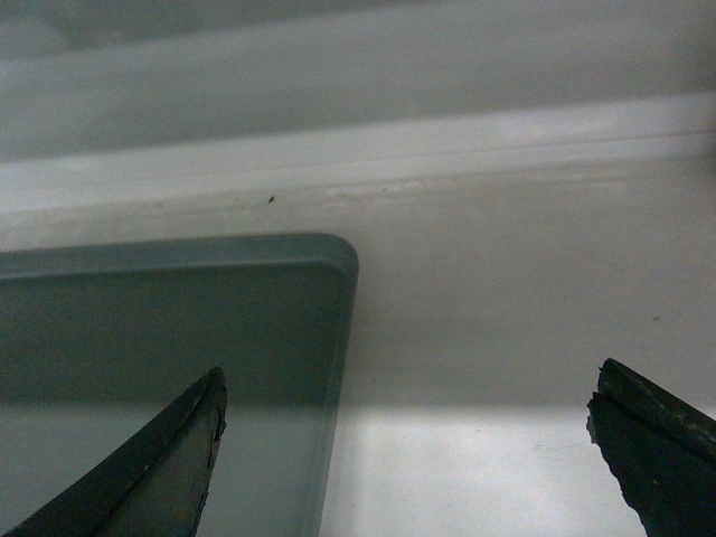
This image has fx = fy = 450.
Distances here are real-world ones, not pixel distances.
the spot at [524, 411] to the spot at [698, 455] dist	132 millimeters
nearer of the spot at [524, 411] and the spot at [369, 242]	the spot at [524, 411]
lens-to-spot at [54, 281] distance	325 millimeters
line length the spot at [54, 281] to the spot at [491, 359]	309 millimeters
the spot at [491, 359]/the spot at [698, 455] farther from lens	the spot at [491, 359]
the spot at [433, 261] depth from viewpoint	284 millimeters
